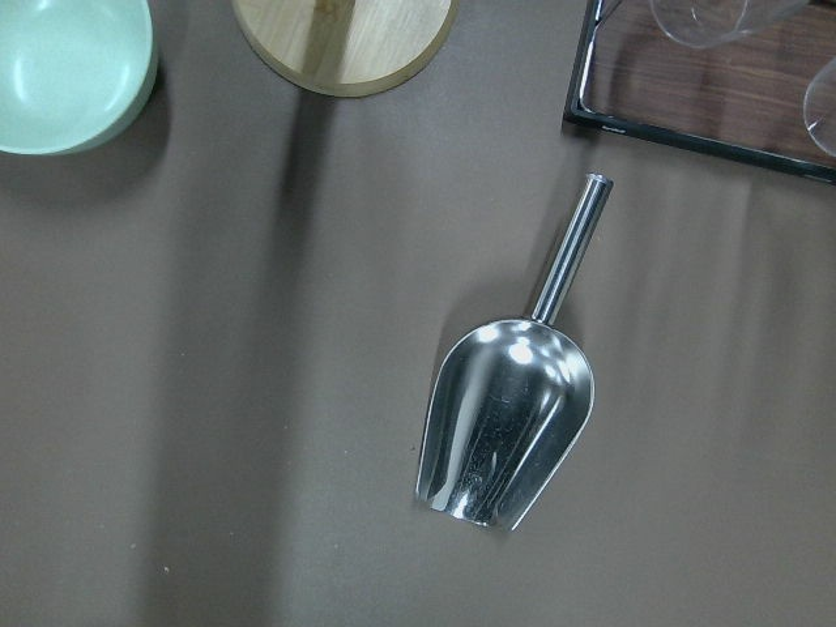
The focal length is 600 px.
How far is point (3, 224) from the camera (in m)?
0.390
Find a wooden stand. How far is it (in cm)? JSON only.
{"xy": [332, 46], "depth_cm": 38.9}
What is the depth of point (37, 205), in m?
0.391
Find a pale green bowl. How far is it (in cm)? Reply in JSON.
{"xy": [76, 58], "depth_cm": 38.1}
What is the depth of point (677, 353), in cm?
41.7
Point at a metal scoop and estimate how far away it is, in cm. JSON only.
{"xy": [515, 391], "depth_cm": 38.4}
